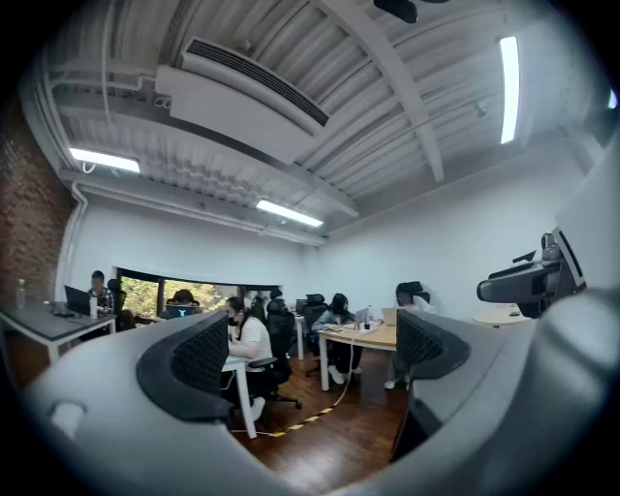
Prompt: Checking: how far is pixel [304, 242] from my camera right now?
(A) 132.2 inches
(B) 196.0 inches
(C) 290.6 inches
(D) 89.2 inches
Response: (A)

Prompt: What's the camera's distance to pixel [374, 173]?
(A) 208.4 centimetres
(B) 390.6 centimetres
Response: (A)

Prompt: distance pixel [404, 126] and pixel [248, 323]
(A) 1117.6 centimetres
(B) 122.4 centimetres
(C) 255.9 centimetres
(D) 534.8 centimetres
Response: (C)

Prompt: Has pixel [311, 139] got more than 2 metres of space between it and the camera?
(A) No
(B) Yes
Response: (A)

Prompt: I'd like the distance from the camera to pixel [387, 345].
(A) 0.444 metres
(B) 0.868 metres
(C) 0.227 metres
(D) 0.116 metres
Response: (B)

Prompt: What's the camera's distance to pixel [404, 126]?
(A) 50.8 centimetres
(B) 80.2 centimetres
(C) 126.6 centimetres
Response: (C)

